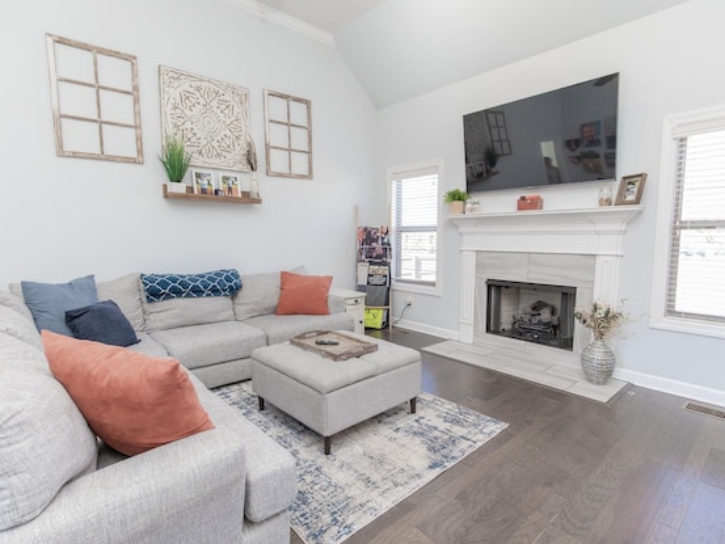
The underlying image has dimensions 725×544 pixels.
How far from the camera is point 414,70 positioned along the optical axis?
4.38 m

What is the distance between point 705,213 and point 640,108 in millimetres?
944

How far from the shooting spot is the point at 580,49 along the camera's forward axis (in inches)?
131

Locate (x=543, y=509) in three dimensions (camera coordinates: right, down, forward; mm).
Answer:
(829, 1086, 1743)

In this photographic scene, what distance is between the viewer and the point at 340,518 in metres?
1.70

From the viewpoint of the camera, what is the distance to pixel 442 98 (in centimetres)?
441

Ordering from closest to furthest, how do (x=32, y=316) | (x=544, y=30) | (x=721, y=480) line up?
(x=721, y=480) → (x=32, y=316) → (x=544, y=30)

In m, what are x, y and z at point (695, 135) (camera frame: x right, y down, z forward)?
(2.44, -1.00, 2.77)

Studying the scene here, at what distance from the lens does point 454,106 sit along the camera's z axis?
14.1ft

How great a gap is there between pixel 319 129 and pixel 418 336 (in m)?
2.76

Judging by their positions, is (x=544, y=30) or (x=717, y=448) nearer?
(x=717, y=448)

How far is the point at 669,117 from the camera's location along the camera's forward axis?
284 centimetres

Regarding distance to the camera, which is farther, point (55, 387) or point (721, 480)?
point (721, 480)

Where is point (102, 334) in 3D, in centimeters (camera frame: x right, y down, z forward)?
(-170, 41, 254)

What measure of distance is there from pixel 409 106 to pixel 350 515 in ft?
14.6

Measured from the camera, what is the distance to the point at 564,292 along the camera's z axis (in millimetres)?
3698

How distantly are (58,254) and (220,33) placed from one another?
2.52 metres

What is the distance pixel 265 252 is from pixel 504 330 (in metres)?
2.78

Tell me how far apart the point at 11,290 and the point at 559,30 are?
4.79 metres

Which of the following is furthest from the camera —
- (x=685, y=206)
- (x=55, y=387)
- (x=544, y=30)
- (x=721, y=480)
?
(x=544, y=30)

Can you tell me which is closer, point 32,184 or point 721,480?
point 721,480

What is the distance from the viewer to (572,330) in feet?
12.0

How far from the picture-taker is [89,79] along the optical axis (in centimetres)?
310
